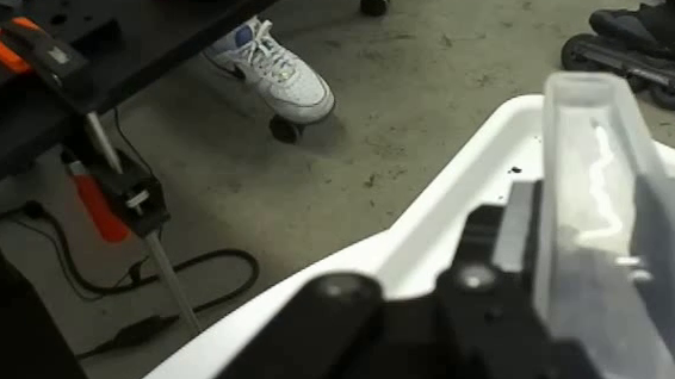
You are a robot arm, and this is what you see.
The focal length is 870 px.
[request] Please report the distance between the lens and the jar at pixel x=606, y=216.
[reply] ~165 millimetres
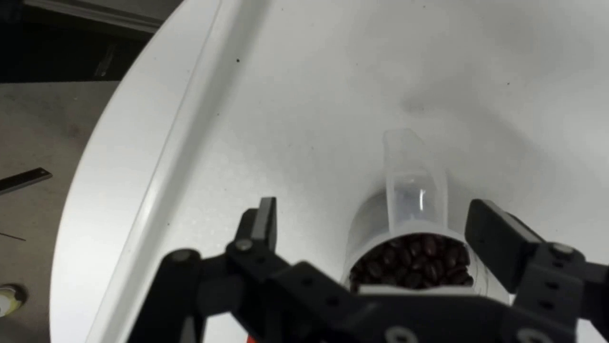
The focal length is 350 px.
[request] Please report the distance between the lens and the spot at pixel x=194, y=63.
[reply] ~248 millimetres
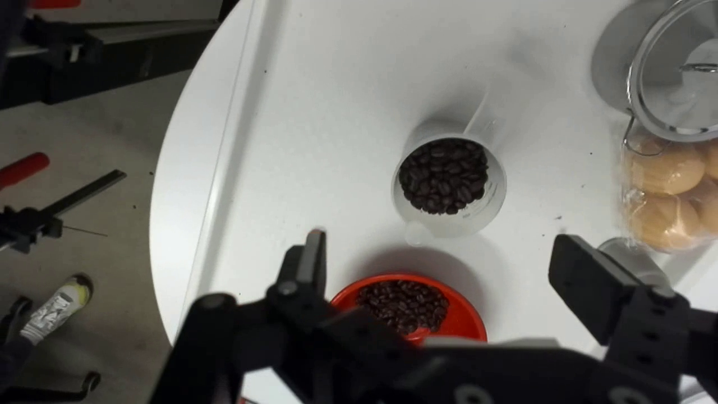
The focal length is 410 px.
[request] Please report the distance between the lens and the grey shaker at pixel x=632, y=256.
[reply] ~379 millimetres
